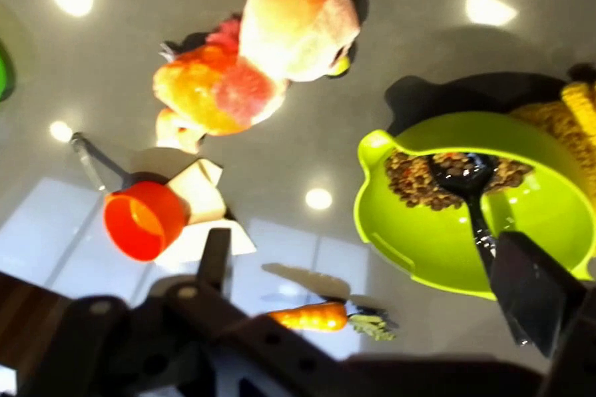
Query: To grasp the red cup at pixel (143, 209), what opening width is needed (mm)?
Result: around 94 millimeters
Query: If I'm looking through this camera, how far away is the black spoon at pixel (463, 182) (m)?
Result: around 0.445 meters
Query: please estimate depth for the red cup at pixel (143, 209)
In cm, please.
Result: around 57.3 centimeters
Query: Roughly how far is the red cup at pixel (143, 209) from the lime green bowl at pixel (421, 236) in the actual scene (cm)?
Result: around 31.4 centimeters
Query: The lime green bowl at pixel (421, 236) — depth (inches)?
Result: around 19.3 inches
